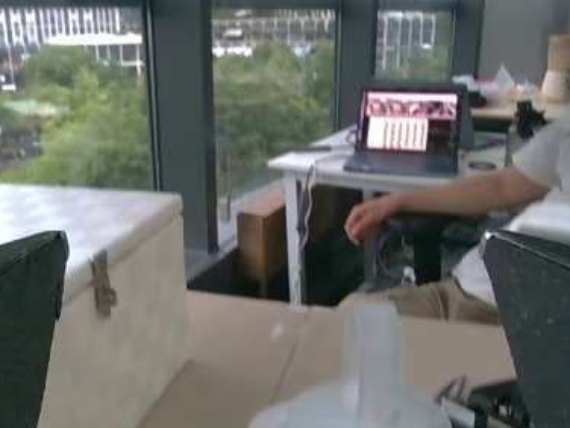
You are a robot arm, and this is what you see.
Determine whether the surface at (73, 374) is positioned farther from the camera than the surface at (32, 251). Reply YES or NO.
YES
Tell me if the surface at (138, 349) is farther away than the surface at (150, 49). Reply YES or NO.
NO
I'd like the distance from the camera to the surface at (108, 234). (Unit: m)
0.436
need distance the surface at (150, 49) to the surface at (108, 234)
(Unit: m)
0.810
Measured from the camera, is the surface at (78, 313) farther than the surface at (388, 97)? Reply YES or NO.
NO
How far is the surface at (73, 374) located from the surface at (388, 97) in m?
1.046
